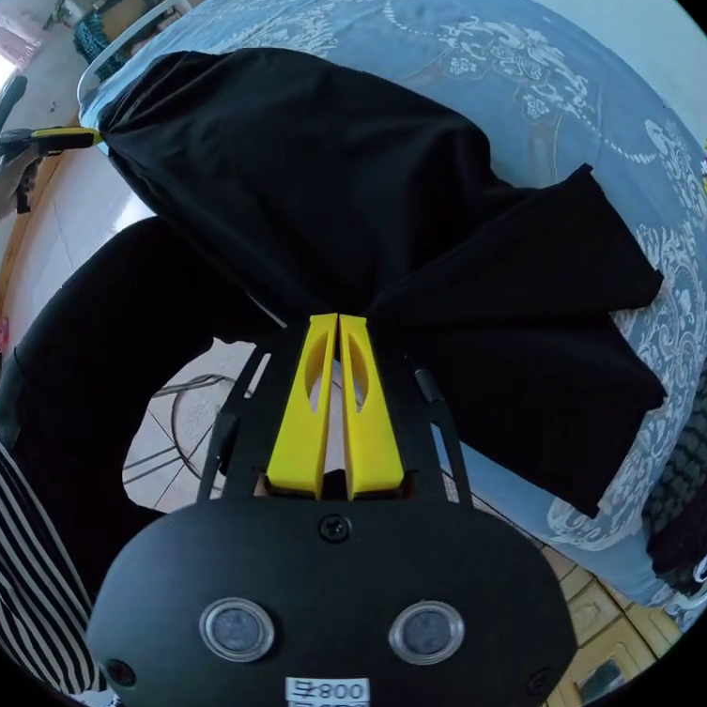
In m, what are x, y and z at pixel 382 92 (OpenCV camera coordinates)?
(0.039, -0.281, 0.197)

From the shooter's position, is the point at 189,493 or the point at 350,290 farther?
the point at 189,493

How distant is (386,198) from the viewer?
0.631ft

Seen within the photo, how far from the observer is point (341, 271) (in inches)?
8.12

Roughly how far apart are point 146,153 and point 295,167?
25.5 cm

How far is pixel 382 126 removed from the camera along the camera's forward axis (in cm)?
19.5

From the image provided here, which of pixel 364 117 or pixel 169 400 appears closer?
pixel 364 117

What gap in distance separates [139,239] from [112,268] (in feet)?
0.15

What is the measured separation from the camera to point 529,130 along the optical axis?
0.627 feet

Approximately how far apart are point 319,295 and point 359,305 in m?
0.03

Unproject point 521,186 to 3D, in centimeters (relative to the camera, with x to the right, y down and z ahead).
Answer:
(17.2, -15.9, 19.9)

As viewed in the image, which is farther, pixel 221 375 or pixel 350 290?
pixel 221 375

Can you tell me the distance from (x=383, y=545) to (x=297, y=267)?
0.676ft

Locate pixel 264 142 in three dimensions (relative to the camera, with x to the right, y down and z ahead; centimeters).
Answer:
(-9.2, -22.3, 21.2)

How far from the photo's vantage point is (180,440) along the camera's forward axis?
0.83 metres

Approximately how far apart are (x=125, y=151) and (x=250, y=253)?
0.33 meters

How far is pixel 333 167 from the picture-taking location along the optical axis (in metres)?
0.21

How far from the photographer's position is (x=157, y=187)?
0.22m

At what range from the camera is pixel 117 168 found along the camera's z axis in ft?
0.75

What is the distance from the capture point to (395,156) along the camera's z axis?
0.623 feet

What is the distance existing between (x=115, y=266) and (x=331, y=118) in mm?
275
